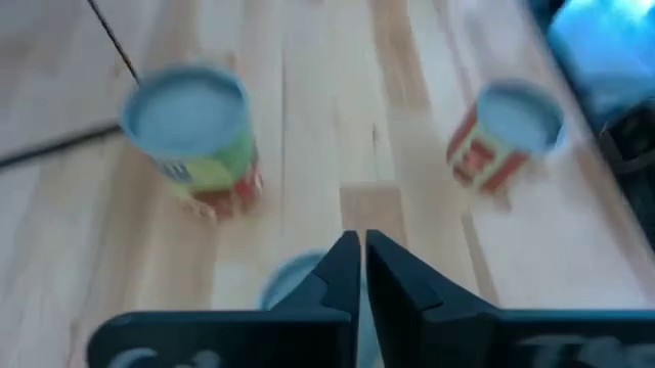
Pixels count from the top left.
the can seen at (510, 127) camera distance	226 mm
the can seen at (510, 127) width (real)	51 mm
